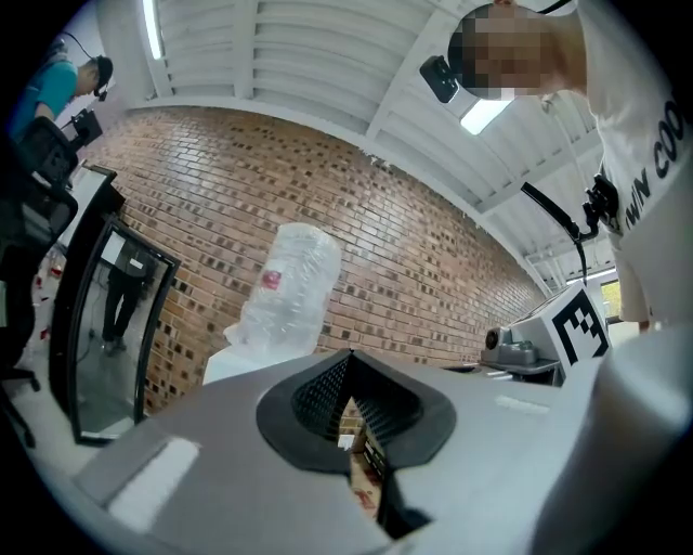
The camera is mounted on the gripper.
The camera depth at pixel x=399, y=249 is 1043 millimetres.
Pixel x=442, y=283 lies at roughly 1104 millimetres from the camera.
The camera depth at pixel x=211, y=194 is 738 millimetres.
Pixel x=475, y=239 and pixel x=399, y=249 are 1077 millimetres apart.
From where the picture was taken, pixel x=244, y=320 is about 397 millimetres away.
Pixel x=475, y=239 appears at a camera distance of 1420 millimetres.
In the real scene, pixel x=244, y=320 and pixel x=312, y=175 are separated by 979 millimetres, point to point.
A string stretched from pixel x=469, y=258 to pixel x=442, y=283 would measure 509 millimetres.
